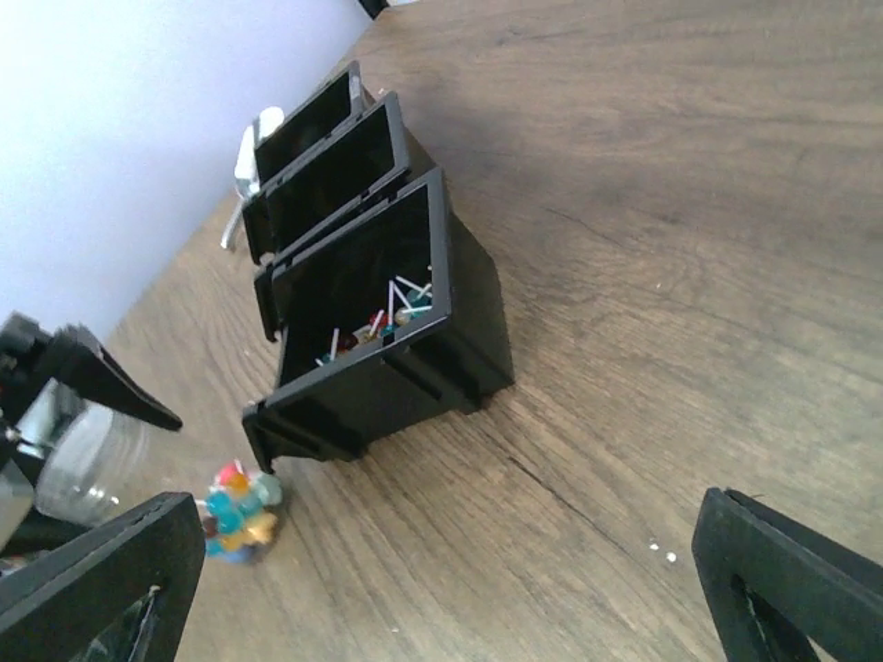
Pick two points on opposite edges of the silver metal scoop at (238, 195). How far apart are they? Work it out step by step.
Physical size ≈ 18.0 cm
Opposite edges: (221, 246), (270, 107)
Size in the image = √((270 - 221)² + (246 - 107)²) = 147 px
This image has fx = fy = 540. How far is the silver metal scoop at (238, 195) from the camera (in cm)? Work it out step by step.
Depth = focal length × physical size / size in the image = 540 × 18.0 / 147 = 66.1 cm
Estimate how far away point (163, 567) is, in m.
0.084
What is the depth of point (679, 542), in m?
0.211
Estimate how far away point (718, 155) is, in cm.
30.0
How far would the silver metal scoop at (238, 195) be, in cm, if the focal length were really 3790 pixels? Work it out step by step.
Depth = focal length × physical size / size in the image = 3790 × 18.0 / 147 = 464.1 cm
